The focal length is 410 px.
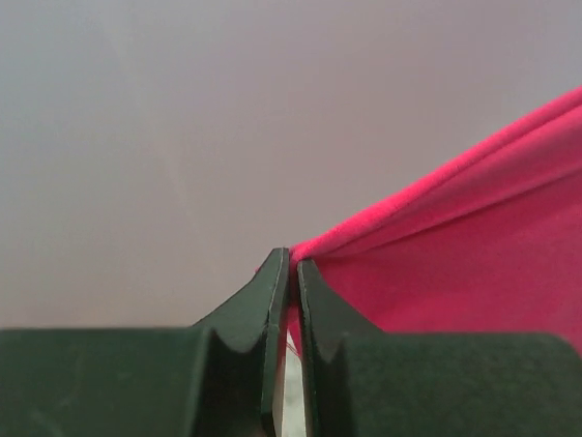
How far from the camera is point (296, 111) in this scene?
41.1cm

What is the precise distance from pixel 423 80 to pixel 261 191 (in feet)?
0.74

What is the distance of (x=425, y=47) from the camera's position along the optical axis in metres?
0.43

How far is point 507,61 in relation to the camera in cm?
51.4

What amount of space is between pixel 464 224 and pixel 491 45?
1.429 feet

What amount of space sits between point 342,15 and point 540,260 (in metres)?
0.30

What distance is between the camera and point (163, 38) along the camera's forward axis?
1.023ft

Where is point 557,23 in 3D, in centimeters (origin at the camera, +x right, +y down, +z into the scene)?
(34.5, -25.2, 51.1)

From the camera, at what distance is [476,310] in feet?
0.53

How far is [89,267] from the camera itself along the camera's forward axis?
0.42m

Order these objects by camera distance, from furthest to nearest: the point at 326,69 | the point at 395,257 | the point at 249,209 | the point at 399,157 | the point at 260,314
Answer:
1. the point at 399,157
2. the point at 249,209
3. the point at 326,69
4. the point at 395,257
5. the point at 260,314

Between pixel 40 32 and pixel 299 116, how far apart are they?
232 mm

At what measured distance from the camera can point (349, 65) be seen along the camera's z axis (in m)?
0.41

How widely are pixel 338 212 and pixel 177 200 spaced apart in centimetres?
22.2

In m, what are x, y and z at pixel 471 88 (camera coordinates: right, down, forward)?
(0.232, -0.167, 0.513)

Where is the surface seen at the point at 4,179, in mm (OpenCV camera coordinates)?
(-229, -31, 323)

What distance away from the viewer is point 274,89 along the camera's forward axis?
38.5 cm

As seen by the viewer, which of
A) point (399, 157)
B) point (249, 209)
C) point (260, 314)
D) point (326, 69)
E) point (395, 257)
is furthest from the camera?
point (399, 157)

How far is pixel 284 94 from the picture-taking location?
15.46 inches

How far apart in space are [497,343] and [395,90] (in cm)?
46.0

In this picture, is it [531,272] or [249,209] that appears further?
[249,209]

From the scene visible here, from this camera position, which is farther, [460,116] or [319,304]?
[460,116]

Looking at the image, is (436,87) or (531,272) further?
(436,87)
